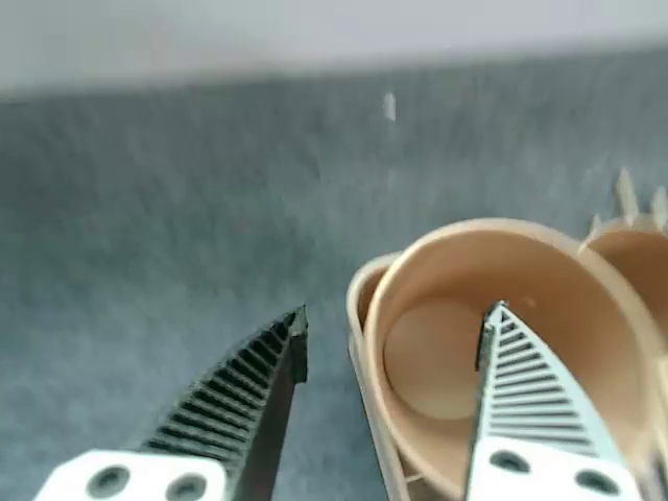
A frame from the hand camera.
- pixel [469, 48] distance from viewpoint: 39.3cm
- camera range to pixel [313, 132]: 41.0cm
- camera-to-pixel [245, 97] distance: 42.3cm
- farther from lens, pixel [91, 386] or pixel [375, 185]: pixel [375, 185]
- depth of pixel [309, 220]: 37.2cm
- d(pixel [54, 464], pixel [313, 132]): 30.9cm
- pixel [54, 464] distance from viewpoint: 30.3cm
